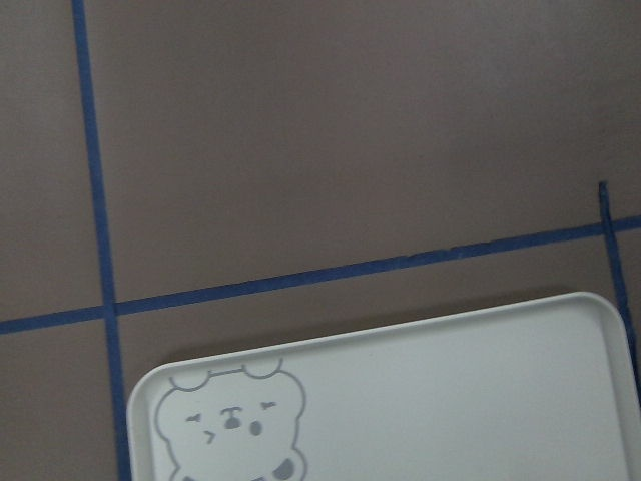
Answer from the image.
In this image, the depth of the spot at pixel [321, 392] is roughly 359 millimetres.
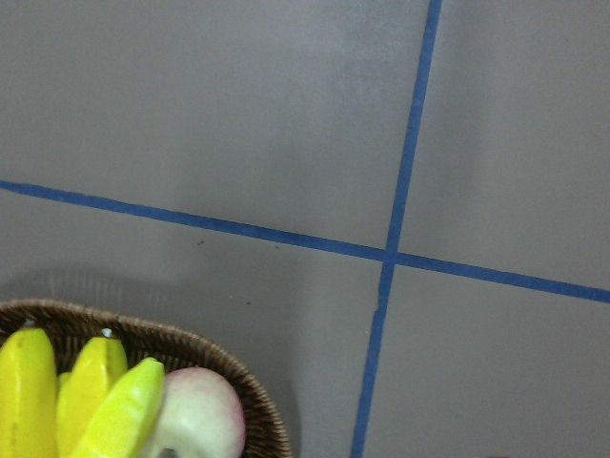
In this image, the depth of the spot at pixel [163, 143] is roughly 382 millimetres.
